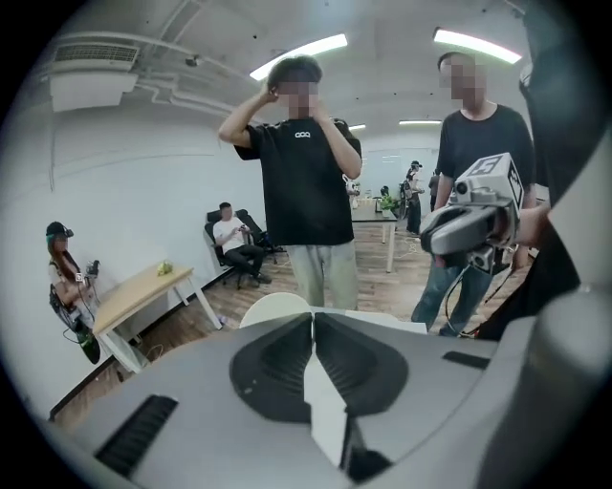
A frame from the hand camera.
The depth of the surface at <182, 312> is 1.5 meters.
From the camera, the surface at <230, 156> is more distant than the surface at <207, 320> by 0.9 meters.
Along the camera's viewing axis, the surface at <274, 265> is 2.5 meters out.
Between the surface at <244, 228> and the surface at <320, 237>, the distance is 1.8 meters.
The distance from the camera to the surface at <320, 237> is 0.7 meters.
The real-world distance between the surface at <182, 312> and the surface at <230, 156> is approximately 2.7 meters.
